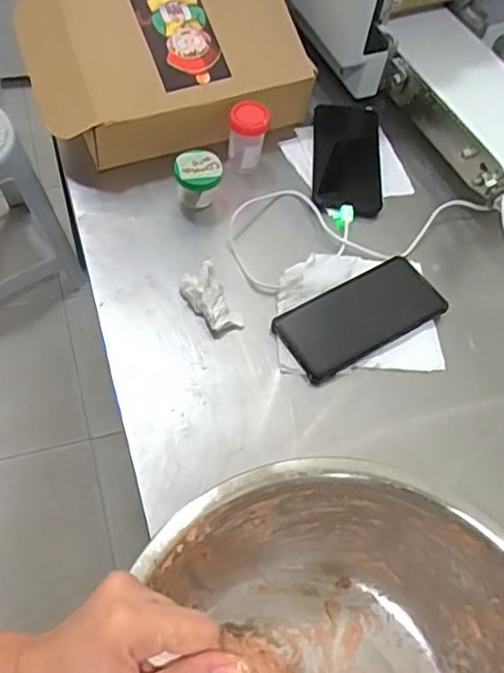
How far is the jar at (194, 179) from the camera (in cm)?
65.3
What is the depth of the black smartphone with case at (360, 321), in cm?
59.9
